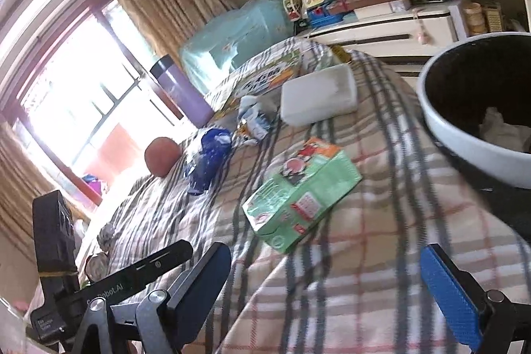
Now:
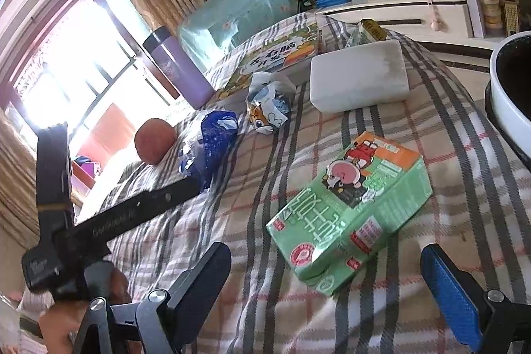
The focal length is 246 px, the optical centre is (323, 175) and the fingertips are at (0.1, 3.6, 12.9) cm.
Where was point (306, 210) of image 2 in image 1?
[268, 193]
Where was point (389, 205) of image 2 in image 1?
[321, 185]
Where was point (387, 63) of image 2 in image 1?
[337, 84]
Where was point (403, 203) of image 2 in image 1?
[335, 184]
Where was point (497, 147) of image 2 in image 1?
[415, 139]
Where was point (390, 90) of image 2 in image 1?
[340, 105]
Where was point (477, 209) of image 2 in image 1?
[396, 187]
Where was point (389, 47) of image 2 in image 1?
[341, 71]
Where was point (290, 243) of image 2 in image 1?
[255, 213]
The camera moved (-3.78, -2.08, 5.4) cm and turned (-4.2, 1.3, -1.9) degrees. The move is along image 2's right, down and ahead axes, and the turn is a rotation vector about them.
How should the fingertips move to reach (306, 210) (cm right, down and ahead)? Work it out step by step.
Same point in image 1: (268, 193)
Lens distortion: small
With the camera's turn undone = (268, 193) rotated by (4.2, -1.3, 1.9) degrees = (262, 173)
Parallax in x = 262 - 306 = -44 px
Pixels from centre = 262 - 323 = -61 px
Depth = (focal length * move right - pixels from centre * move ahead) / parallax = (246 * (-3.78) - (-61) * 5.4) / (-44) = (-929.88 - (-329.4)) / (-44) = -600.48 / (-44) = 13.6 cm
Right of the camera = (x - centre x) * depth / focal length = (306 - 323) * 13.6 / 246 = -0.9 cm
Down from the camera = (y - centre y) * depth / focal length = (210 - 175) * 13.6 / 246 = 1.9 cm
From the fingertips = (right, down, depth) - fingertips = (-0.9, 1.9, 13.6) - (0.1, 3.6, 12.9) = (-1.0, -1.7, 0.7) cm
Is that point where the fingertips would close? maybe
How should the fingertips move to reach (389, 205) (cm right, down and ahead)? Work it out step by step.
Same point in image 1: (321, 185)
Lens distortion: small
With the camera's turn undone = (321, 185) rotated by (4.2, -1.3, 1.9) degrees = (315, 167)
Parallax in x = 315 - 389 = -74 px
Pixels from centre = 315 - 323 = -8 px
Depth = (focal length * move right - pixels from centre * move ahead) / parallax = (246 * (-3.78) - (-8) * 5.4) / (-74) = (-929.88 - (-43.2)) / (-74) = -886.68 / (-74) = 12.0 cm
Right of the camera = (x - centre x) * depth / focal length = (389 - 323) * 12.0 / 246 = 3.2 cm
Down from the camera = (y - centre y) * depth / focal length = (205 - 175) * 12.0 / 246 = 1.5 cm
From the fingertips = (right, down, depth) - fingertips = (3.2, 1.5, 12.0) - (0.1, 3.6, 12.9) = (3.1, -2.1, -0.9) cm
Is that point where the fingertips would close? no
